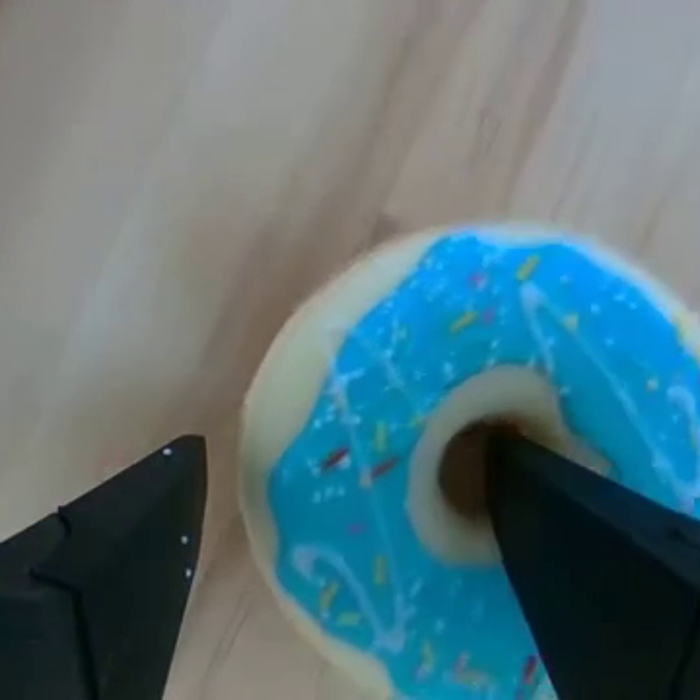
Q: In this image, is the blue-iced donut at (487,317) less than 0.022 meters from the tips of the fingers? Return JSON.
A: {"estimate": false}
